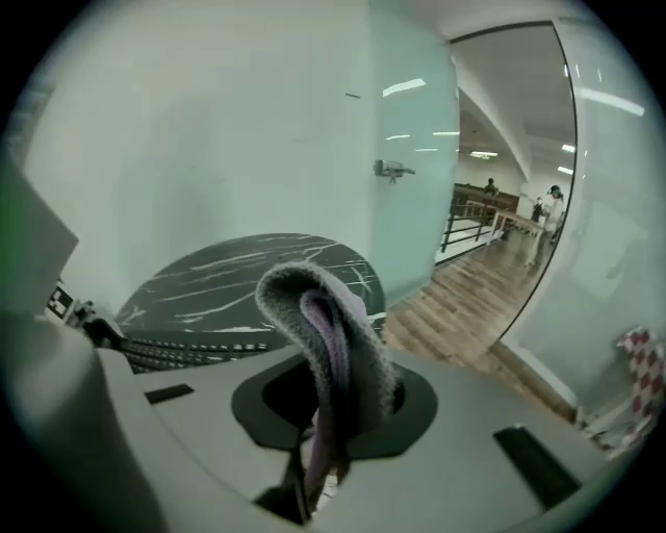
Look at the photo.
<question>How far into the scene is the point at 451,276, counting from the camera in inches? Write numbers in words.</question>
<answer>sixty-eight inches</answer>
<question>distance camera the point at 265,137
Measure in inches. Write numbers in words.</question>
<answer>twenty-one inches</answer>
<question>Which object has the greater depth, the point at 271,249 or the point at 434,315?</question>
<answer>the point at 434,315</answer>
